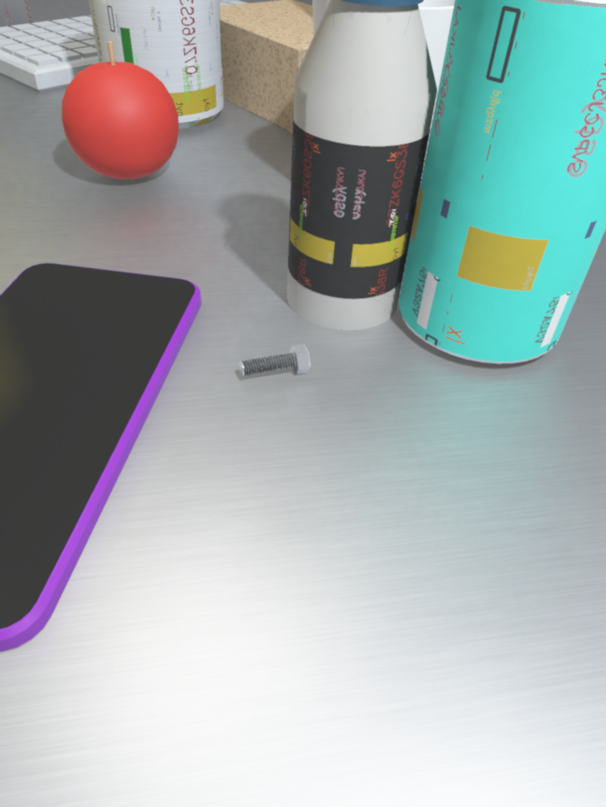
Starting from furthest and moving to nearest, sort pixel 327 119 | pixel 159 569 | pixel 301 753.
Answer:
pixel 327 119 → pixel 159 569 → pixel 301 753

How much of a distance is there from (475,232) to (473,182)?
1.6 centimetres

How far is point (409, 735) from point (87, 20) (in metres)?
0.622

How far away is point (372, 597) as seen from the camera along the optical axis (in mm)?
157

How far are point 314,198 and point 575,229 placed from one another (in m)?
0.087

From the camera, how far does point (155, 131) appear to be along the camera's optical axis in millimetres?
308

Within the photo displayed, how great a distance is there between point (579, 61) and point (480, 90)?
26mm

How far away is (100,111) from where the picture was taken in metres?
0.296

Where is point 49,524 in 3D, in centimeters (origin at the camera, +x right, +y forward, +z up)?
(-6.7, 15.9, -3.2)

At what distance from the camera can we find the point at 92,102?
296 millimetres

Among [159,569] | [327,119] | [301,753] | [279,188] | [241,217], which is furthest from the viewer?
[279,188]

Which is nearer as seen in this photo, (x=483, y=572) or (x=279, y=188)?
(x=483, y=572)

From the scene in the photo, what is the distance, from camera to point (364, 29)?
0.586ft

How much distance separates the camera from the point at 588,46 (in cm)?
15.4

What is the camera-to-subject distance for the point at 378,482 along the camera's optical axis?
0.186 metres

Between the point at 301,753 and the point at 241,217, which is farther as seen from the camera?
the point at 241,217

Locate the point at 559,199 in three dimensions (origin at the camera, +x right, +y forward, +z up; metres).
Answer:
(0.078, 0.182, 0.062)

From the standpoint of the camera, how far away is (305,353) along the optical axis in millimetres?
216

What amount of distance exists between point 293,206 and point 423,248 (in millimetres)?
51

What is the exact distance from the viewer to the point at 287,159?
0.370 m

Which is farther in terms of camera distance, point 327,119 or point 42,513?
point 327,119

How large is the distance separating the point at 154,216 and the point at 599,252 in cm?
22.6

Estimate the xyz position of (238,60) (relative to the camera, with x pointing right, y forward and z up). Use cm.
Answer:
(-4.5, 41.7, 23.8)
